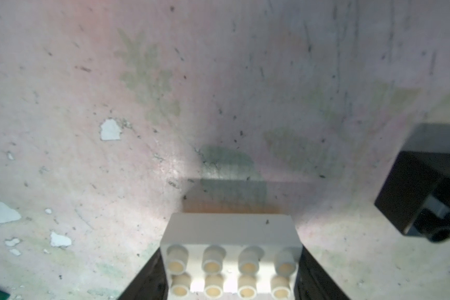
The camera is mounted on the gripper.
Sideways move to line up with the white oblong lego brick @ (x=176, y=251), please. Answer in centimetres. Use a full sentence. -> The lateral offset of the white oblong lego brick @ (x=176, y=251) from the gripper fingertips is 2.3 cm to the left.
